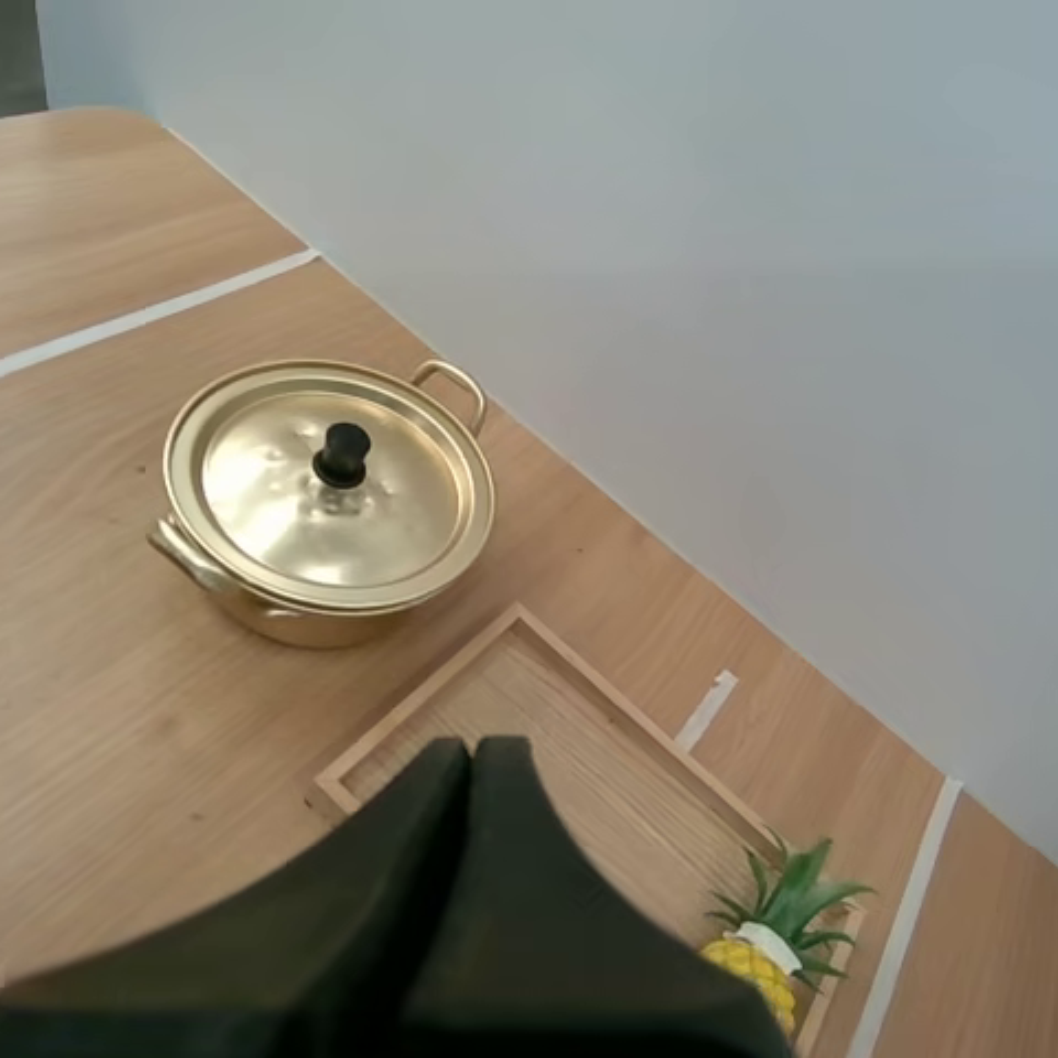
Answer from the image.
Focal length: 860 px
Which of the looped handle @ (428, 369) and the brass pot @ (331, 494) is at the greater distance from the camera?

looped handle

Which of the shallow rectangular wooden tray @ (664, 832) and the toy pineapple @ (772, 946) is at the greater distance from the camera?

shallow rectangular wooden tray

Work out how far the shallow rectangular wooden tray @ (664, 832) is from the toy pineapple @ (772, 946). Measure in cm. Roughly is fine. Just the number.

9

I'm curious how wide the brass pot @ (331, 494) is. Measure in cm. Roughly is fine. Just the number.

16

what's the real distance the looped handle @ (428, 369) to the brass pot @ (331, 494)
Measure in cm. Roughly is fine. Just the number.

12

